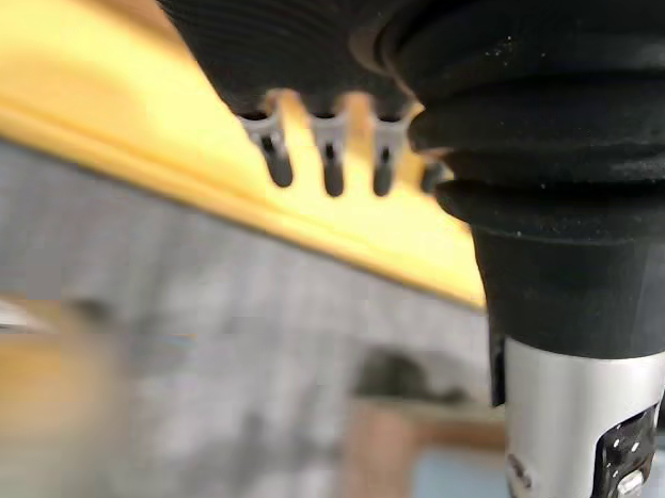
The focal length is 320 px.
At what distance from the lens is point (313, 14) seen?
2.60 inches

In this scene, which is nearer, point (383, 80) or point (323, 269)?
point (383, 80)

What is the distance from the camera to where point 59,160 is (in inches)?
17.30

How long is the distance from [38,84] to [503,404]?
39.0 cm

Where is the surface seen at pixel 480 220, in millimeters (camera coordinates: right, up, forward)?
(28, 5, 60)

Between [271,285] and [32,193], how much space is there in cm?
33.9

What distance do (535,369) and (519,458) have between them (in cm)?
2.4

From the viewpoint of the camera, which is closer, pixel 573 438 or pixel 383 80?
pixel 573 438

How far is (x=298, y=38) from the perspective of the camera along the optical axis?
7.4cm

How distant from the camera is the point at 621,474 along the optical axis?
0.06 metres

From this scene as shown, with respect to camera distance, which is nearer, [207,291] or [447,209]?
[447,209]

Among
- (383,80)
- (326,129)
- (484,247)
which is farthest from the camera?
(326,129)

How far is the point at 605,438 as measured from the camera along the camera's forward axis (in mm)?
58

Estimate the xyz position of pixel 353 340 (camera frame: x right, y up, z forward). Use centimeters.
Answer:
(4.6, -19.0, 66.1)

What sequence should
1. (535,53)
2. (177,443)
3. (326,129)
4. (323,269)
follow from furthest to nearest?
1. (323,269)
2. (177,443)
3. (326,129)
4. (535,53)

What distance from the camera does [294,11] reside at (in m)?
0.07

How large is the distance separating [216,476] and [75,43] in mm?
552

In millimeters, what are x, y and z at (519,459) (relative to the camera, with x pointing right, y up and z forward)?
(42, -47, 69)

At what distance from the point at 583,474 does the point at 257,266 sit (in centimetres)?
54.2

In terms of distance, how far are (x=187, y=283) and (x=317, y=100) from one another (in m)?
0.46

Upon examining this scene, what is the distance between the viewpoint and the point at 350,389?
0.64 metres

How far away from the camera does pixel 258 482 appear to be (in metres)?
0.51

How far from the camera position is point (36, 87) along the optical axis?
0.28 m
